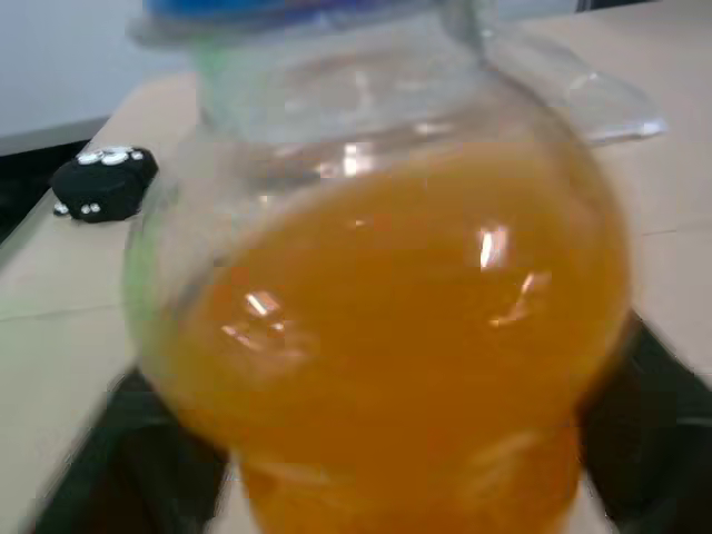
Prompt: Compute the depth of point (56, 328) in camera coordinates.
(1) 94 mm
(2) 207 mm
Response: 2

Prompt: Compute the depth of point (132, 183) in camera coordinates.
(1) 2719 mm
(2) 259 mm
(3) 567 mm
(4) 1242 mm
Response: 2

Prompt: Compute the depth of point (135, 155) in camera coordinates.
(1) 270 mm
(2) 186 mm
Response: 1

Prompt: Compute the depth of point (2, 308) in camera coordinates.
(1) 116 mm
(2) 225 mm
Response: 2

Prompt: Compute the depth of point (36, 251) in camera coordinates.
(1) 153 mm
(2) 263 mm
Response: 2

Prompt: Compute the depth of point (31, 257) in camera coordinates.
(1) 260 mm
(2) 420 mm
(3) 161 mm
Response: 1

